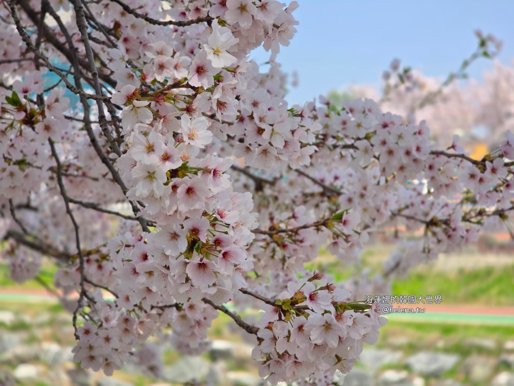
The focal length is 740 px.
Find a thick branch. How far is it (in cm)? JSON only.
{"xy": [234, 317], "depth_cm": 80.3}
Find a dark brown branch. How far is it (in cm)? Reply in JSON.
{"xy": [78, 238], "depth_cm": 94.1}
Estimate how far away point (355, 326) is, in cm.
73.3
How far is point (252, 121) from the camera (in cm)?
90.4
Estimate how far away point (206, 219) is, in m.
0.69
